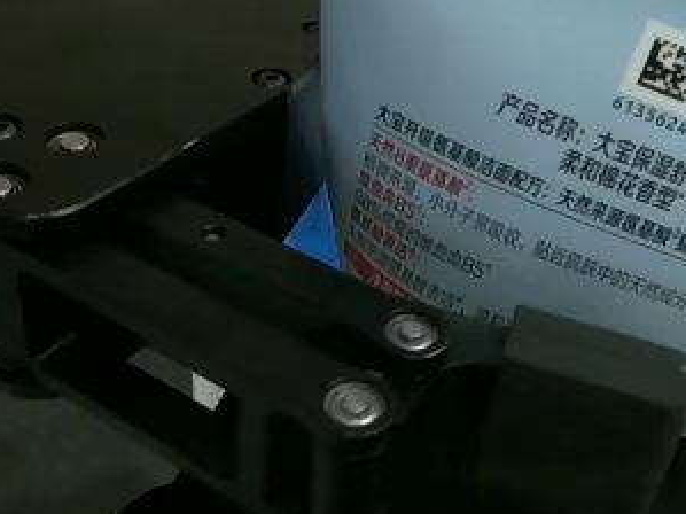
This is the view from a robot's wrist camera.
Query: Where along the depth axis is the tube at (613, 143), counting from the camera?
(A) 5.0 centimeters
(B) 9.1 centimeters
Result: B
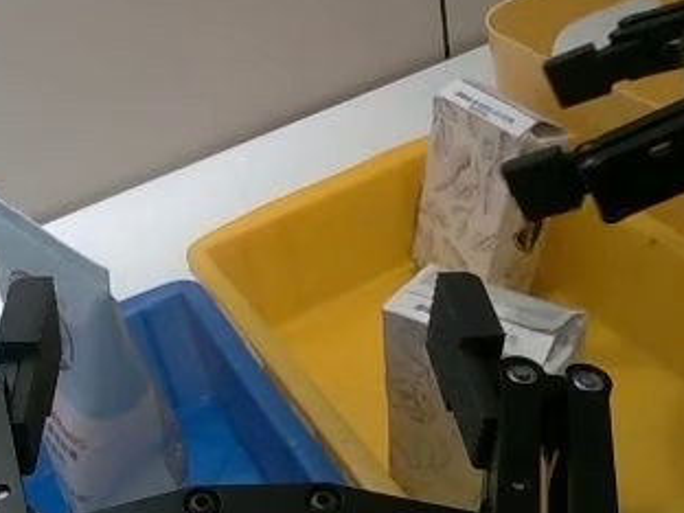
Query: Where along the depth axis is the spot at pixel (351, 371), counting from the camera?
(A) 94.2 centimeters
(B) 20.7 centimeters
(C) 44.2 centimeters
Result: C
